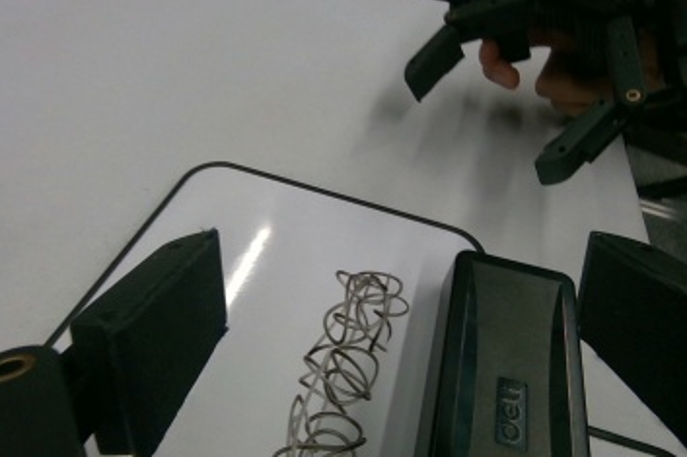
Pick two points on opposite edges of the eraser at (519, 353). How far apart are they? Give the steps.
Real size ~ 5.1 cm
Edges: (434, 353), (578, 353)
Apparent size = 578 - 434 = 144 px
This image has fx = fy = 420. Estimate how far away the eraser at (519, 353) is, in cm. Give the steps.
Depth = focal length * real size / apparent size = 420 * 5.1 / 144 = 14.9 cm
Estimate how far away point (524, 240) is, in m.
0.23
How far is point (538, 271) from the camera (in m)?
0.17
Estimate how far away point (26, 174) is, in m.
0.21
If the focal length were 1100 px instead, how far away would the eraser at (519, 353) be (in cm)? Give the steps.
Depth = focal length * real size / apparent size = 1100 * 5.1 / 144 = 39.0 cm
